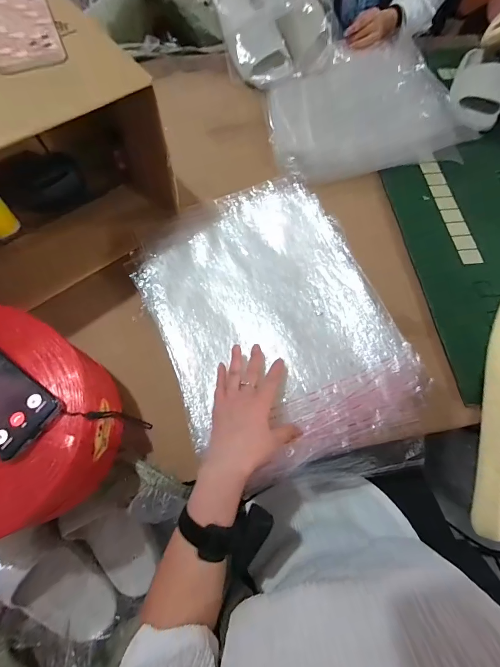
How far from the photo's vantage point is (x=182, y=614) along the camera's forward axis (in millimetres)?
365

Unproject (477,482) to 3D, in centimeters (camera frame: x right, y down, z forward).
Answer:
(23.2, 15.2, 32.2)

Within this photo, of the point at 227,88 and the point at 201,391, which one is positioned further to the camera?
the point at 227,88

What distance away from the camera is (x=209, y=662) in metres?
0.30

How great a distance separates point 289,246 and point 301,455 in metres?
0.34

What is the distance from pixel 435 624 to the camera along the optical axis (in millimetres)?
238

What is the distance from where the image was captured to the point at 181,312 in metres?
0.50

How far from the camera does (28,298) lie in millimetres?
507

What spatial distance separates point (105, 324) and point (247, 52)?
0.72 metres

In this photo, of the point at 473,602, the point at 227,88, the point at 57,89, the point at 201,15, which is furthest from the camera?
the point at 201,15

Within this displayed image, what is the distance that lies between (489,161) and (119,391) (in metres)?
0.94

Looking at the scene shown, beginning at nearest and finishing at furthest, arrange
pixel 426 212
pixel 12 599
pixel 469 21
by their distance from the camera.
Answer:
pixel 12 599, pixel 426 212, pixel 469 21

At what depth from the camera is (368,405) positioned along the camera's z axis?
460mm

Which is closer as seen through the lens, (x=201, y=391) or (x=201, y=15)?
(x=201, y=391)

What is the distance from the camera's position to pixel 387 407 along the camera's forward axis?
0.46 metres

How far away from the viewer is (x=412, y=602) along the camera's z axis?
0.25 meters

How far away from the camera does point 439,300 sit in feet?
1.78

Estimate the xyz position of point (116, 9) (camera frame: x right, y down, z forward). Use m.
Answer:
(-0.342, -0.833, 0.811)

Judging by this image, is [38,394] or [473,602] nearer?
[473,602]

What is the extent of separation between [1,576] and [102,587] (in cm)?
14.5

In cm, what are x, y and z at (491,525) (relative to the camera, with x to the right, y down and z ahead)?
(24.5, 19.5, 32.1)

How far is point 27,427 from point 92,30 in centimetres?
50.0

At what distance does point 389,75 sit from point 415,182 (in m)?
0.26
